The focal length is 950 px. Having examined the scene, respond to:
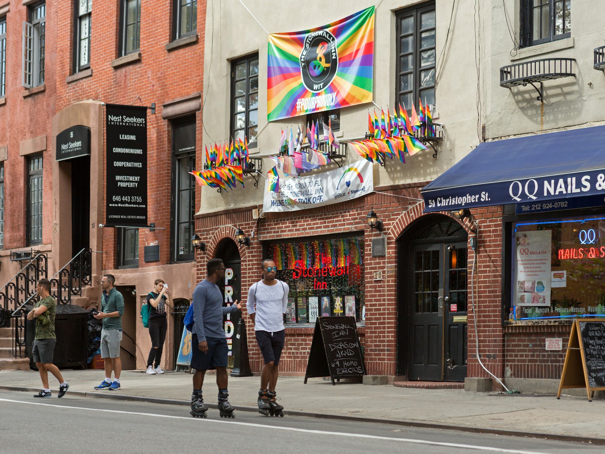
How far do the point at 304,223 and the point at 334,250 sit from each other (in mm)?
764

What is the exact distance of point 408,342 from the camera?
14.9 metres

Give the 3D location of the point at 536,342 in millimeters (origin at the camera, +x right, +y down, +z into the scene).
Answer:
(3172, 1562, 12763)

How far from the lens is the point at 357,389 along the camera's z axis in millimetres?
13943

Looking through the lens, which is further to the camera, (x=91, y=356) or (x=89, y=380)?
(x=91, y=356)

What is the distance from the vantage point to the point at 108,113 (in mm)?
19337

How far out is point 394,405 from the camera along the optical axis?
1156 cm

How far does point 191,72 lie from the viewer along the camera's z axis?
19314mm

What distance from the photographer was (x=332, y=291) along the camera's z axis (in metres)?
16.3

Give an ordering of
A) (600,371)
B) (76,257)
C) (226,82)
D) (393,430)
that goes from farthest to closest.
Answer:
1. (76,257)
2. (226,82)
3. (600,371)
4. (393,430)

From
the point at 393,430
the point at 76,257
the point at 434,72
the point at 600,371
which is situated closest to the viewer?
the point at 393,430

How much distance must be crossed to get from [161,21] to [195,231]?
15.4ft

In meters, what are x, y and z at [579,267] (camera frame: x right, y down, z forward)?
(3.69, 0.54, 12.56)

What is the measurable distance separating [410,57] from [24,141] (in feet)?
41.9

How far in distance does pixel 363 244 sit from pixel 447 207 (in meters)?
3.26

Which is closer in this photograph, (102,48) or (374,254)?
(374,254)

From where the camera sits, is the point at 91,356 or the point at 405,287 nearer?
the point at 405,287

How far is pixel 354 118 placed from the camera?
15.7 m

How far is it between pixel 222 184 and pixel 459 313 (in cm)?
601

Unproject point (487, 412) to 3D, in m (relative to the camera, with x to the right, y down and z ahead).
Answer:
(2.06, 2.07, 10.52)

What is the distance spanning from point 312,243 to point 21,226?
10632 mm

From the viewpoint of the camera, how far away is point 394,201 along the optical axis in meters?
14.8

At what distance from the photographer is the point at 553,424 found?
9.46 m
